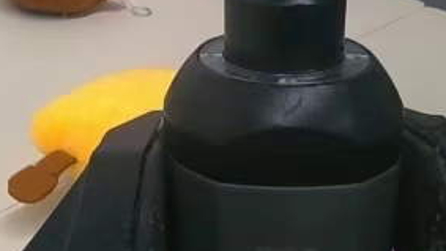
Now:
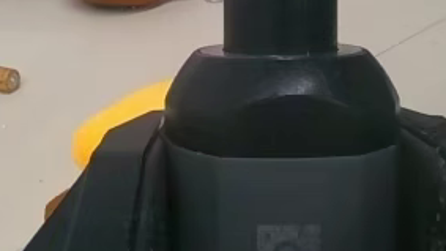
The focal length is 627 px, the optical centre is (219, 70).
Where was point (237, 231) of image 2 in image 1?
moved
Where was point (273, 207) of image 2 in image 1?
moved
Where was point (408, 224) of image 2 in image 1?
on the gripper
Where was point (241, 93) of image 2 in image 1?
moved
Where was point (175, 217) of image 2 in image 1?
on the gripper
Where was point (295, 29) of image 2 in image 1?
moved
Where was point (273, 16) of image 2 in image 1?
moved
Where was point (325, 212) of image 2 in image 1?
moved
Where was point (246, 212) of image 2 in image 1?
moved
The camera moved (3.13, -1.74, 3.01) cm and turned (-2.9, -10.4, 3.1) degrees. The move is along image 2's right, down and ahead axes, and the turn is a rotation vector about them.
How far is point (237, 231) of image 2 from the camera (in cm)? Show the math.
Same point in image 1: it moved, so can't triangulate
Depth ≈ 8.1 cm
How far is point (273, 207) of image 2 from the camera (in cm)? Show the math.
Same point in image 1: it moved, so can't triangulate
Depth ≈ 7.9 cm
